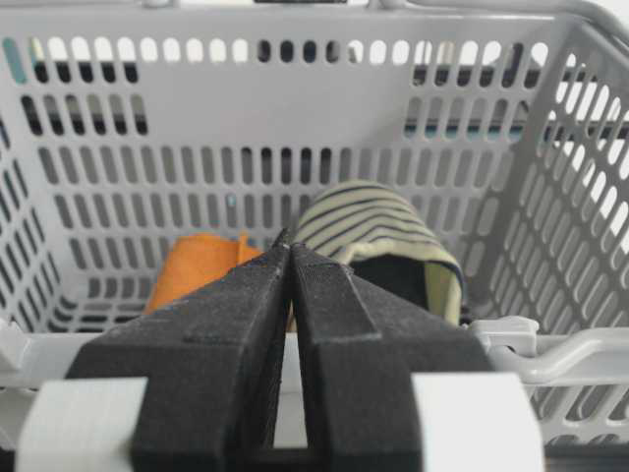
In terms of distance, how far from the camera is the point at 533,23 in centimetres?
41.7

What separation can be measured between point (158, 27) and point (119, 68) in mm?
44

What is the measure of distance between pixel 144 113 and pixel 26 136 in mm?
92

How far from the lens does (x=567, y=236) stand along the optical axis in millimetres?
425

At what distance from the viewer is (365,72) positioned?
44.7cm

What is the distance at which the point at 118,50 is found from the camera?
16.82 inches

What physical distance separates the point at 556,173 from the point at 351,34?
176mm

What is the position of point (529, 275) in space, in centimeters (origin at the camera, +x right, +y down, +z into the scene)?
(17.4, 3.4, 48.2)

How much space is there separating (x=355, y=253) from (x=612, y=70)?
0.619ft

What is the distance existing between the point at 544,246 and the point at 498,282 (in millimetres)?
91

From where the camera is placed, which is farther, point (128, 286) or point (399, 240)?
point (128, 286)

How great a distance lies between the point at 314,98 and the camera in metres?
0.460

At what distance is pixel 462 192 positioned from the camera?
1.715 ft

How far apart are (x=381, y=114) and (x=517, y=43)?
0.107 m

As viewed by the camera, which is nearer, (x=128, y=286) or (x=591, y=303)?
(x=591, y=303)

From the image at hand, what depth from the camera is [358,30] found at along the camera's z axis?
16.56 inches

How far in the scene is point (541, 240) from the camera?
466 millimetres

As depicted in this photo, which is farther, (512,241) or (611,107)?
(512,241)

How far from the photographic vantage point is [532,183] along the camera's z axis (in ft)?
1.588

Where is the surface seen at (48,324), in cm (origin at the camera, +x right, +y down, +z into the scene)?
(-21.3, 7.7, 52.2)

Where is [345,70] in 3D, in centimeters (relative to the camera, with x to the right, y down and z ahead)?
(3.0, -11.5, 44.5)
